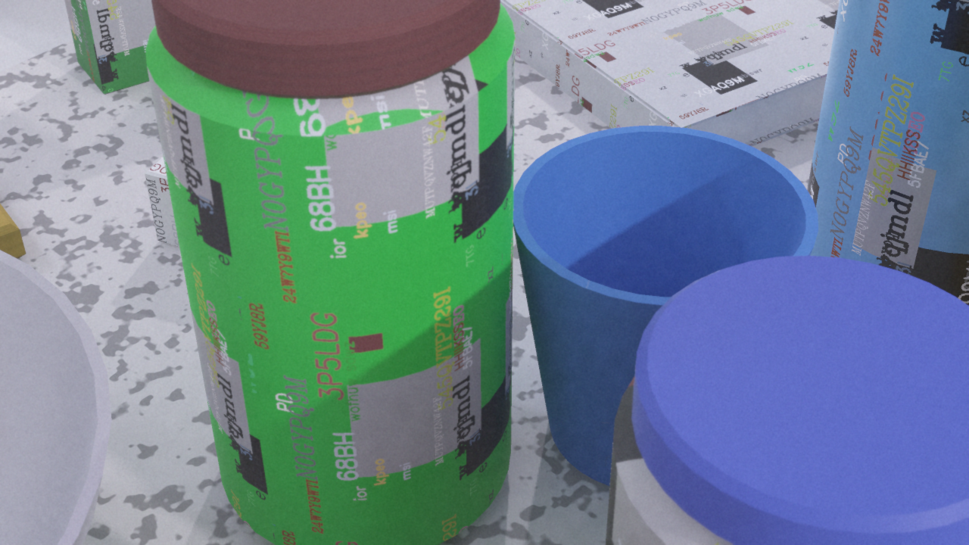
Prompt: Distance of the point at <152, 152> from the lens?
a: 0.355 metres
b: 0.252 metres
c: 0.500 metres
Response: c

Prompt: In this image, which is closer: the cup at <638, 242> or the point at <405, 91>?
a: the point at <405, 91>
b: the cup at <638, 242>
Response: a

Prompt: Using depth, how far is the point at <153, 437> from the cup at <638, 242>?
a: 0.101 metres
b: 0.048 metres
c: 0.147 metres
d: 0.070 metres
Response: c

Prompt: So how far away from us is the point at <605, 119> in this picture?
a: 0.118 metres
b: 0.057 metres
c: 0.513 metres
d: 0.246 metres
Response: c

Prompt: If you stretched a string from the point at <607, 262> straight to the point at <152, 152>, how long would it be?
a: 0.105 metres
b: 0.195 metres
c: 0.361 metres
d: 0.057 metres
Response: b

Prompt: Say whether the point at <153, 437> is located less than 0.6 metres from the camera that shot this.
a: Yes
b: No
Response: a

Prompt: Let me know the depth of the point at <607, 262>.
a: 0.389 metres
b: 0.827 metres
Response: a

Prompt: How far is the point at <165, 59> from where the picture was taken?
a: 0.157 metres
b: 0.508 metres
c: 0.282 metres
Response: c

